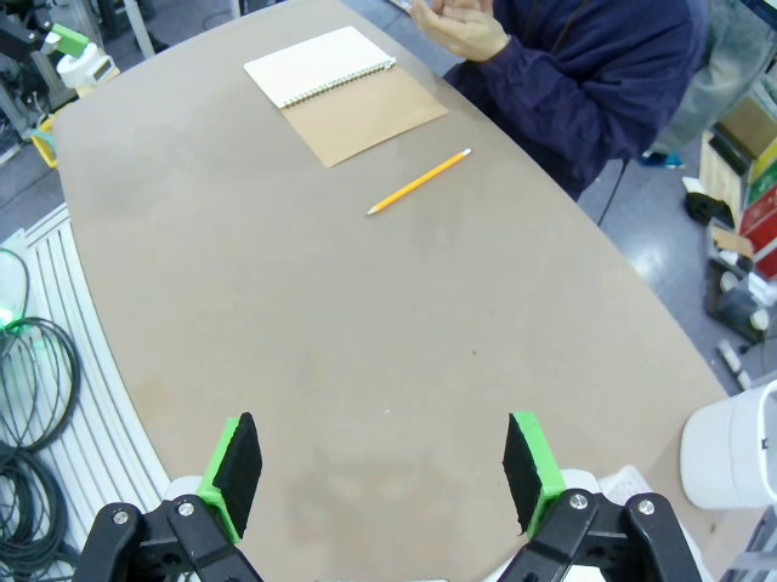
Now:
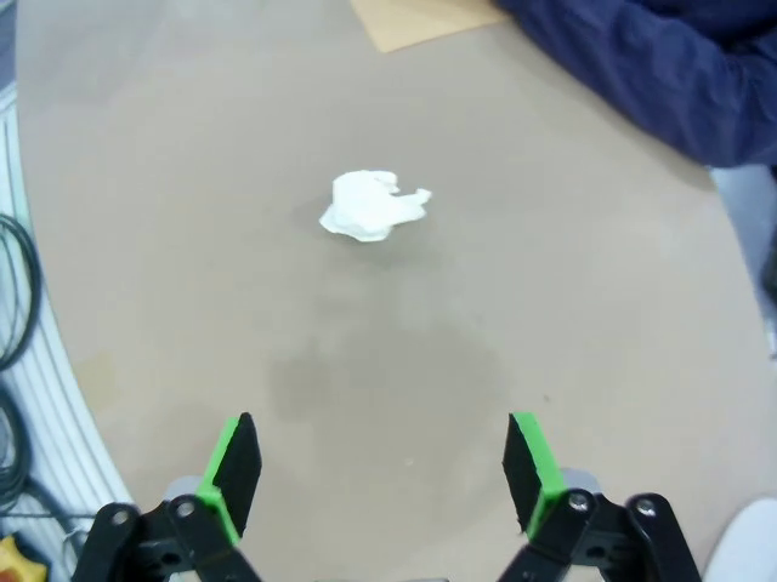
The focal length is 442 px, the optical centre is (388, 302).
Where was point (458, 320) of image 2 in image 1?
[402, 313]
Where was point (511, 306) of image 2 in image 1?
[436, 298]
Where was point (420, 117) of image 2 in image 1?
[356, 201]
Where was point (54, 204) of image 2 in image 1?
[111, 283]
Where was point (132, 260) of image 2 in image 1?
[178, 310]
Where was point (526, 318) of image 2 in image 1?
[447, 304]
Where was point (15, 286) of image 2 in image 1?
[56, 378]
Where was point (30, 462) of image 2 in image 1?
[65, 528]
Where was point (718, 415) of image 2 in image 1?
[626, 347]
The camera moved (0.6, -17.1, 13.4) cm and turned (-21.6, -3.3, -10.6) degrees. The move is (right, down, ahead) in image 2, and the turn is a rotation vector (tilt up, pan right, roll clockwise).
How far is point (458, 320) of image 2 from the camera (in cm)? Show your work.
Same point in image 1: (402, 313)
Lens distortion: small
Corrected for the turn = (402, 313) rotated by (21.6, 3.3, 10.6) degrees = (443, 145)
Parallax in y = 145 - 320 = -175 px
Pixels from centre = 145 - 302 = -157 px
Depth = (focal length · move down - pixels from centre · move ahead) / parallax = (442 · (-17.1) - (-157) · 13.4) / (-175) = (-7558.2 - (-2103.8)) / (-175) = -5454.4 / (-175) = 31.2 cm
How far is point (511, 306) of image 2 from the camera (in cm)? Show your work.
Same point in image 1: (436, 298)
Lens distortion: small
Corrected for the turn = (436, 298) rotated by (21.6, 3.3, 10.6) degrees = (483, 135)
Parallax in y = 135 - 306 = -171 px
Pixels from centre = 135 - 302 = -167 px
Depth = (focal length · move down - pixels from centre · move ahead) / parallax = (442 · (-17.1) - (-167) · 13.4) / (-171) = (-7558.2 - (-2237.8)) / (-171) = -5320.4 / (-171) = 31.1 cm
